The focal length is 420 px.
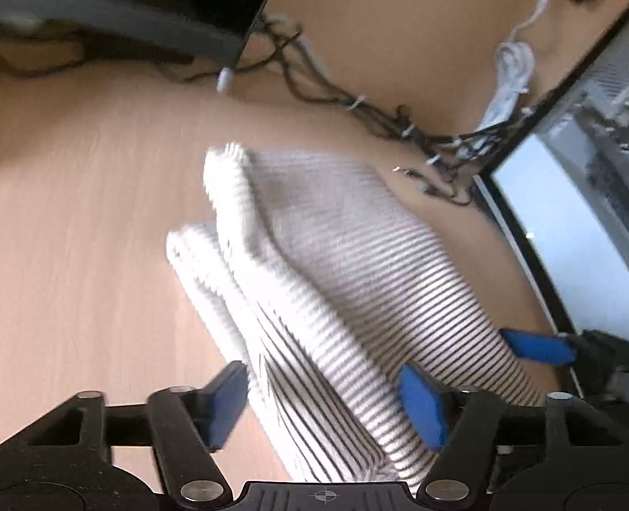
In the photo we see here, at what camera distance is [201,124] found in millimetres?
308

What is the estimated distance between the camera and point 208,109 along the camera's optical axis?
32.7 cm

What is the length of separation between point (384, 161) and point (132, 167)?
267 mm

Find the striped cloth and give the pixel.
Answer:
[351, 258]

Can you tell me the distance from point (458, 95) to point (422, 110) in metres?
0.052

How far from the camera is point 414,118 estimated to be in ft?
1.625

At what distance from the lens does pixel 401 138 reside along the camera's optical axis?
1.574ft

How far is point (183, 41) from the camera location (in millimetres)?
198

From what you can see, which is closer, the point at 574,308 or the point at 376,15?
the point at 574,308

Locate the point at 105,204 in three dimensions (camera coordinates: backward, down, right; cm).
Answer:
(-21.7, -3.0, -12.1)

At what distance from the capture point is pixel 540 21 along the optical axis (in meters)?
0.396

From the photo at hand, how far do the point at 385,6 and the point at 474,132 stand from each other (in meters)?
0.209

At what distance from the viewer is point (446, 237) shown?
1.292 ft

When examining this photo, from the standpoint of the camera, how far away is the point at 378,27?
397 mm

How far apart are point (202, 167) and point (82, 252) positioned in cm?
11.4

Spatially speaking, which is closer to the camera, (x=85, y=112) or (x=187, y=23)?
(x=187, y=23)

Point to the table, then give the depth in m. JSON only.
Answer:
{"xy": [17, 247], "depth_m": 0.171}

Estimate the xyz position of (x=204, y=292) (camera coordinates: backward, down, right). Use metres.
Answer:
(-0.195, 0.018, -0.053)

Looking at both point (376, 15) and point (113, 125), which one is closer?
point (113, 125)
